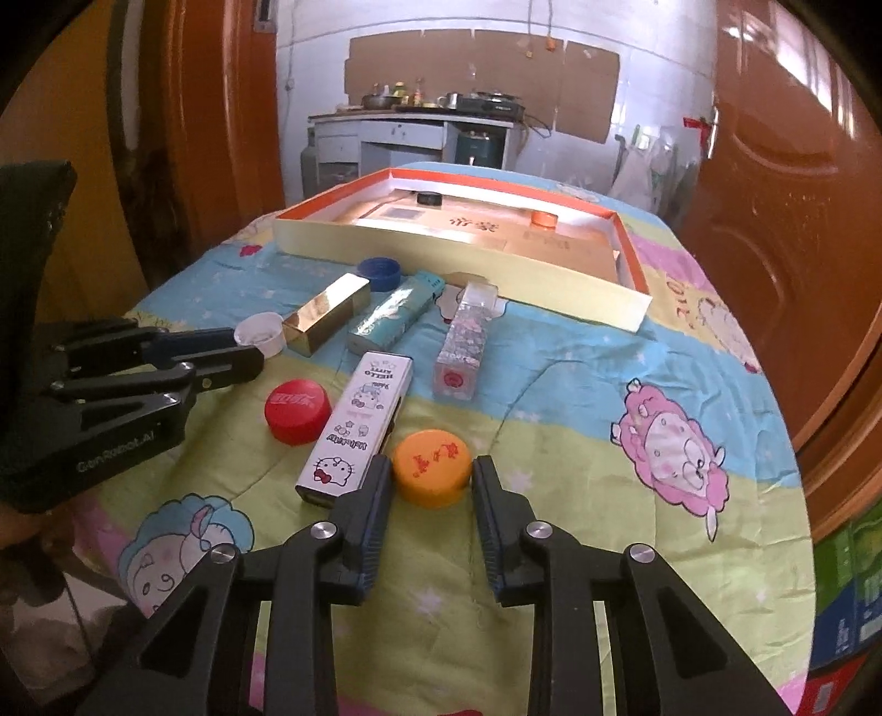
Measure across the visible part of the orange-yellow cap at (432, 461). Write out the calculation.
Physical size ≈ 3.0 cm
Opposite edges: (426, 429), (441, 507)
Size in pixels = √((441 − 426)² + (507 − 429)²) = 79 px
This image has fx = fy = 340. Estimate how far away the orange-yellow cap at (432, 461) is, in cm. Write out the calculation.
Depth = focal length × physical size ÷ size in pixels = 340 × 3.0 ÷ 79 = 12.9 cm
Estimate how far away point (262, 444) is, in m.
0.135
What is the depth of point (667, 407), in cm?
16.1
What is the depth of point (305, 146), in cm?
211.4
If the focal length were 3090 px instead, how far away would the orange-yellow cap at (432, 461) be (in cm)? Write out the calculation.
Depth = focal length × physical size ÷ size in pixels = 3090 × 3.0 ÷ 79 = 117.3 cm
